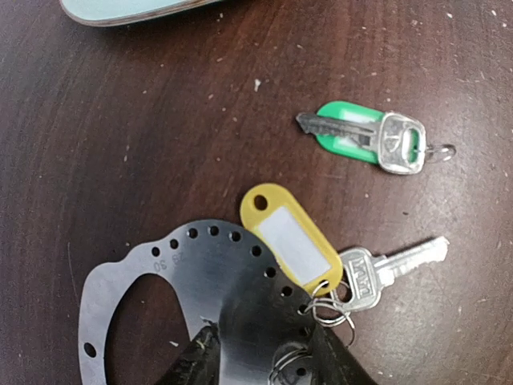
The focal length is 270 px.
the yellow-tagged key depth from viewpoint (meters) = 0.10
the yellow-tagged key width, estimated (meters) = 0.02
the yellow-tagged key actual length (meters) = 0.05
